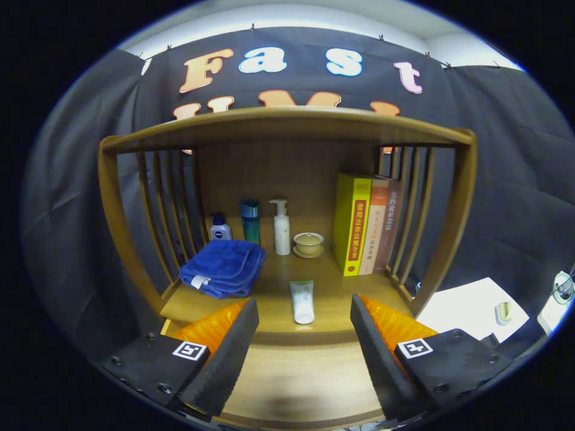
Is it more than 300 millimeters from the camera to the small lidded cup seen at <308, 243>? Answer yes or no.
Yes
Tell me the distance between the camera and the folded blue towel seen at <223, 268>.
Approx. 456 millimeters
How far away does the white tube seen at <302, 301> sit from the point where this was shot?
Approx. 396 millimeters
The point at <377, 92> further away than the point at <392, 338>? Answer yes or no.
Yes
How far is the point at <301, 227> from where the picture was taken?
Approx. 637 millimeters
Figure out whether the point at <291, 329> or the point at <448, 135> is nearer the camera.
The point at <448, 135>
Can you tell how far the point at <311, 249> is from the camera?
Approx. 593 millimeters
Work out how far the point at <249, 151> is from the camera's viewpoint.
Approx. 543 millimeters
